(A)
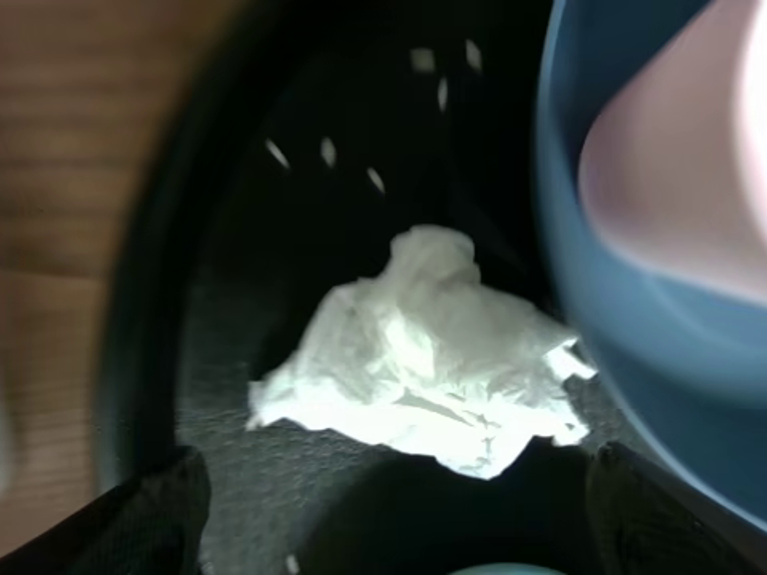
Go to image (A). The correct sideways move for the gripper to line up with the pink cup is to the right.
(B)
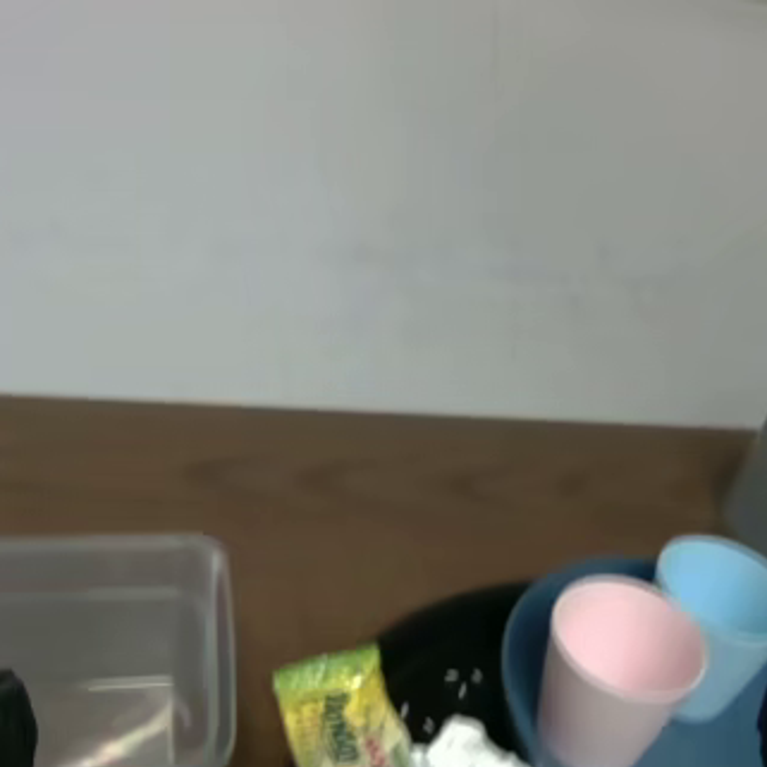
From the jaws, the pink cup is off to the right as seen in the photo.
